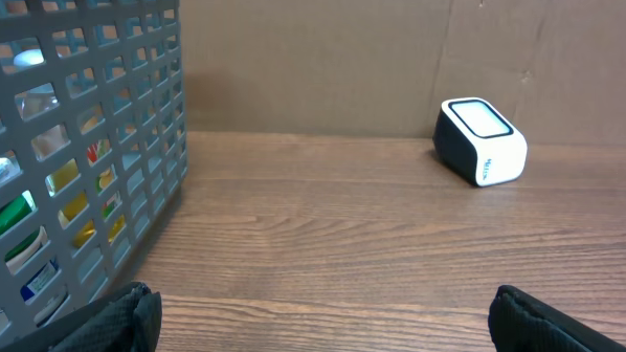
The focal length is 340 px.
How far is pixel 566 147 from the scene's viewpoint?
23.49 inches

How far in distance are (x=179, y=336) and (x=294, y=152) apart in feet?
1.14

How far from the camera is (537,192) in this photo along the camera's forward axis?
1.516 feet

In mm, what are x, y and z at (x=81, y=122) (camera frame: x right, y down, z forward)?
(-149, -35, 218)

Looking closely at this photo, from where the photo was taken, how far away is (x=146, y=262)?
0.34 metres

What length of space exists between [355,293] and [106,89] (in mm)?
254

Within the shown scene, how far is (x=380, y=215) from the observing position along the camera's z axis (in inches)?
16.20

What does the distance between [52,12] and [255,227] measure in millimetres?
263

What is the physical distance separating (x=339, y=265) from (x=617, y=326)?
9.45 inches

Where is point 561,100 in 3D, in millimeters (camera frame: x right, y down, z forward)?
(423, -129, 571)

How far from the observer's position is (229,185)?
1.525 ft

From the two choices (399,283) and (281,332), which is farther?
(399,283)

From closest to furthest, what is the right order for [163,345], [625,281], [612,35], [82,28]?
[82,28], [163,345], [625,281], [612,35]

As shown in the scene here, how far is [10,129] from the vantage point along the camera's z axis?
6.31 inches

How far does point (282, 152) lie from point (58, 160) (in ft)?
1.26

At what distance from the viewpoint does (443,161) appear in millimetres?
537

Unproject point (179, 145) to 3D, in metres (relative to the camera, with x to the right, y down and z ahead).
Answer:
(-0.148, -0.034, 0.380)

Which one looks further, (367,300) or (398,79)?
(398,79)

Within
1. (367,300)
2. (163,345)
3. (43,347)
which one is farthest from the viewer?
(367,300)

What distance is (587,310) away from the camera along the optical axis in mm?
293

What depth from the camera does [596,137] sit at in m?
0.60

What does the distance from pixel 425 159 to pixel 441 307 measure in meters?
0.29

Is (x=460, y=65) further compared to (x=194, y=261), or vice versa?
(x=460, y=65)
